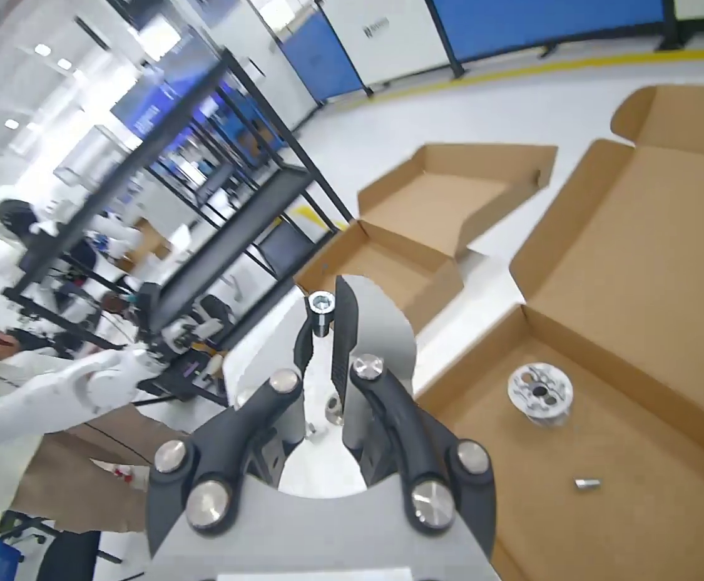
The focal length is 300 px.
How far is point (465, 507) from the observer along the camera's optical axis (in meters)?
0.06

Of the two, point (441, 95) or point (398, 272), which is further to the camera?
point (441, 95)

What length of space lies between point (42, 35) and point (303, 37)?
2.64m

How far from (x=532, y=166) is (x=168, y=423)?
233.4 cm

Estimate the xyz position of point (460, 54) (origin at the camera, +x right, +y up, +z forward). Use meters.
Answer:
(0.789, 1.710, 2.100)

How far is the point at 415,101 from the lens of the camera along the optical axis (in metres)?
2.50

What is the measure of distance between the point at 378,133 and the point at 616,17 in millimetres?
1637

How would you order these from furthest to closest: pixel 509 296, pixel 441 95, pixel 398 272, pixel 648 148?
pixel 441 95 → pixel 398 272 → pixel 509 296 → pixel 648 148

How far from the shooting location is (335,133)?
10.524 feet

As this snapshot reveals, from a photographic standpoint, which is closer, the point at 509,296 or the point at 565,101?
the point at 509,296

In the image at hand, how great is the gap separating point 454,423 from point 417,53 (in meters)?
2.88

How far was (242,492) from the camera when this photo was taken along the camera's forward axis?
6.0 centimetres

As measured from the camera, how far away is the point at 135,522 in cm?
98.5

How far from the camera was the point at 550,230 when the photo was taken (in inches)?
13.26

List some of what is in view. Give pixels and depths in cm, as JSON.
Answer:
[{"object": "small socket-head bolt", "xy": [322, 306], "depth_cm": 12.4}]

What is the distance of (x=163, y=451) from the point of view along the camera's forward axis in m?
0.07

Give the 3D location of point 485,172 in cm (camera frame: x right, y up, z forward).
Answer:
(24.9, 21.7, 56.4)

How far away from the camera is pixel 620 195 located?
0.29m
